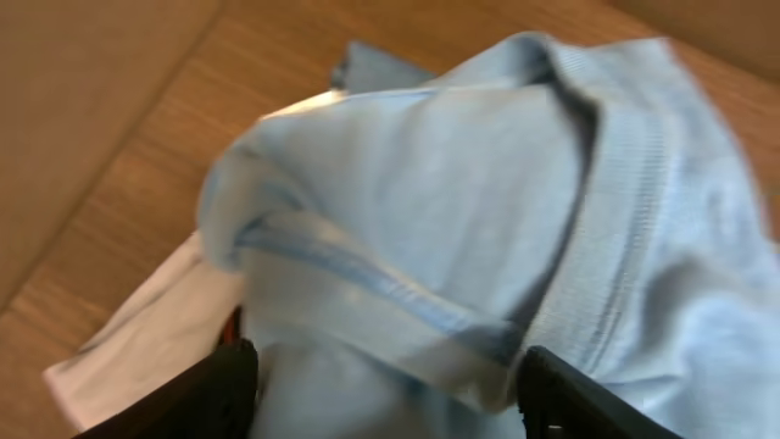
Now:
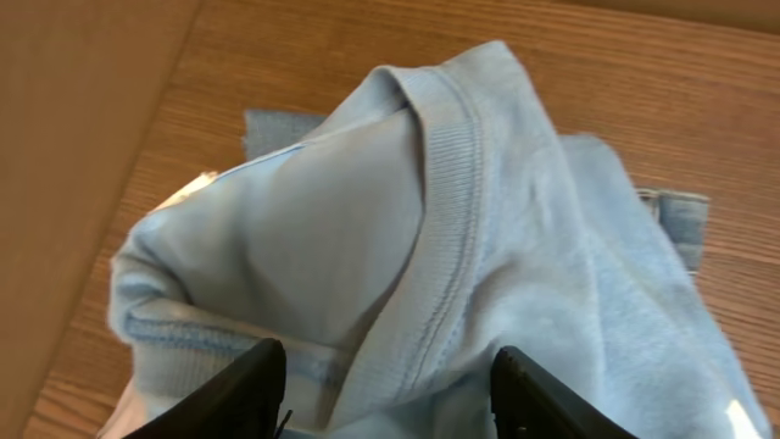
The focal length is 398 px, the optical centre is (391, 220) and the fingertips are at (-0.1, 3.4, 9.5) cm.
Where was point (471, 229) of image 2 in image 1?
[644, 221]
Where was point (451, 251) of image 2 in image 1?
[621, 239]
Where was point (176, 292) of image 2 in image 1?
[313, 207]
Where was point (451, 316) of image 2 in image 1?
[627, 312]
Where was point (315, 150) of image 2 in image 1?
[450, 100]
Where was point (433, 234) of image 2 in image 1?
[600, 217]
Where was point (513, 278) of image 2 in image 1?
[698, 281]
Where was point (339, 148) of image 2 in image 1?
[479, 104]
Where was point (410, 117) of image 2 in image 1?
[555, 92]
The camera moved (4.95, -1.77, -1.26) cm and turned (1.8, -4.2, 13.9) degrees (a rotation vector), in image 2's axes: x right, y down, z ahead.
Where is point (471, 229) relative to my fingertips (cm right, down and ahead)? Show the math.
Same point in image 1: (644, 221)
Lens distortion: small
With the camera's turn undone = (644, 221) rotated by (-1.8, 4.2, -13.9) degrees = (680, 166)
Shift in x = 680 - 471 = 209 px
Pixels from centre = 680 - 391 = 289 px
Depth = (focal length * move right - pixels from centre * move ahead) / shift = (398 * 4.95 - 289 * (-1.26)) / 209 = (1970.1 - (-364.14)) / 209 = 2334.24 / 209 = 11.2 cm
Right of the camera = (x - centre x) * depth / focal length = (471 - 391) * 11.2 / 398 = 2.3 cm
Down from the camera = (y - centre y) * depth / focal length = (229 - 220) * 11.2 / 398 = 0.3 cm
Offset = (right, down, depth) - fingertips = (2.3, 0.3, 11.2) - (-0.1, 3.4, 9.5) = (2.4, -3.1, 1.7) cm
Would closing now pinch that exact spot? no
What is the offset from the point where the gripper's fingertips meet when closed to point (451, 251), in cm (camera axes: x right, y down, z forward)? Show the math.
Same point in image 1: (621, 239)
Lens distortion: small
With the camera's turn undone = (621, 239) rotated by (-1.8, 4.2, -13.9) degrees = (661, 191)
Shift in x = 661 - 451 = 210 px
Pixels from centre = 661 - 391 = 270 px
Depth = (focal length * move right - pixels from centre * move ahead) / shift = (398 * 4.95 - 270 * (-1.26)) / 210 = (1970.1 - (-340.2)) / 210 = 2310.3 / 210 = 11.0 cm
Right of the camera = (x - centre x) * depth / focal length = (451 - 391) * 11.0 / 398 = 1.7 cm
Down from the camera = (y - centre y) * depth / focal length = (251 - 220) * 11.0 / 398 = 0.9 cm
Offset = (right, down, depth) - fingertips = (1.7, 0.9, 11.0) - (-0.1, 3.4, 9.5) = (1.8, -2.5, 1.5) cm
Would closing now pinch that exact spot? no
